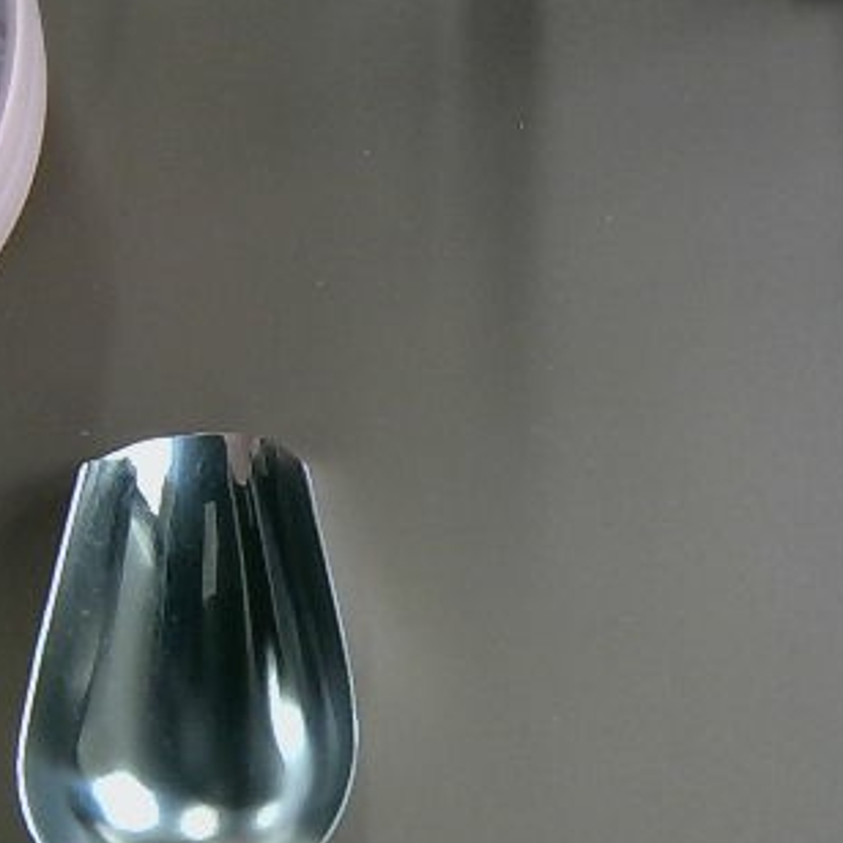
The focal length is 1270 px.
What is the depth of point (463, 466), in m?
0.411
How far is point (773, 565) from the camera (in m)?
0.414
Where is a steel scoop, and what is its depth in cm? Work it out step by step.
Location: (190, 712)
Endpoints: (18, 787), (329, 838)
Apparent span = √((329 − 18)² + (838 − 787)²) = 315 px
True span ≈ 9.0 cm
Depth = focal length × true span ÷ apparent span = 1270 × 9.0 ÷ 315 = 36.3 cm
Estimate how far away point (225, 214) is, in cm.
40.9
